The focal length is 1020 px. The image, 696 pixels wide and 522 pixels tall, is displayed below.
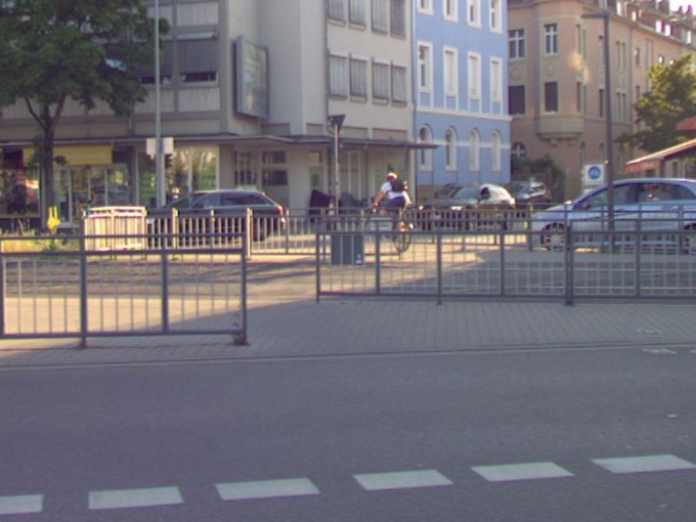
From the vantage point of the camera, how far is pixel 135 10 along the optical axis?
36815 mm

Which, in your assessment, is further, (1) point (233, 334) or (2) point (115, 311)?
(2) point (115, 311)

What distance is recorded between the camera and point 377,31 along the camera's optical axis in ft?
150

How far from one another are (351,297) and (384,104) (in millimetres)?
35141

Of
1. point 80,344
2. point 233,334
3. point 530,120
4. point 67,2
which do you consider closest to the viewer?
point 80,344

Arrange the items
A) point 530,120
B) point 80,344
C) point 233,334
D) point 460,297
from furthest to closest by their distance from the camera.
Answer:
1. point 530,120
2. point 460,297
3. point 233,334
4. point 80,344

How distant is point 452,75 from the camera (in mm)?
52429

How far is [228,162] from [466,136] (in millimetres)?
20101

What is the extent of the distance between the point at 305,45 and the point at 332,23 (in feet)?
7.50

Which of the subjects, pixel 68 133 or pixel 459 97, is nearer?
pixel 68 133

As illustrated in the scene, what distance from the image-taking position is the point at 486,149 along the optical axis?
183 ft

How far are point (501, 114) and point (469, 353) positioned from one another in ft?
166

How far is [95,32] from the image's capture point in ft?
111

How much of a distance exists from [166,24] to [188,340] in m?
29.7

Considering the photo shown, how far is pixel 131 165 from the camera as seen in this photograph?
3711 cm

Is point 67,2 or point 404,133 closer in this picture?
point 67,2

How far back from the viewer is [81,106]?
31.3m

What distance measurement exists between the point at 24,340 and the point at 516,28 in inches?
2427

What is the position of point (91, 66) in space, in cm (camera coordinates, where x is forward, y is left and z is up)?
(2985, 774, 571)

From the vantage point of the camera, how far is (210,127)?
36739mm

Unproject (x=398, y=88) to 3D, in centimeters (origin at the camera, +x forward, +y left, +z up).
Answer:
(4733, -225, 776)

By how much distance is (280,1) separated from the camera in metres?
40.5

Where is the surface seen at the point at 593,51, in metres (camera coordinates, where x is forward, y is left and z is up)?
(70.02, -16.28, 13.75)
